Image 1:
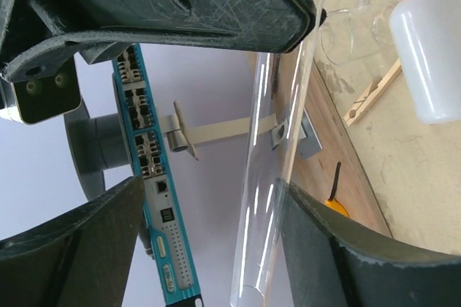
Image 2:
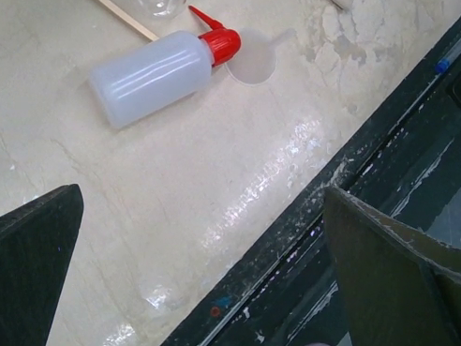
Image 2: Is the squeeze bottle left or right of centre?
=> left
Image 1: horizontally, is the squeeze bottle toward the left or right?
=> right
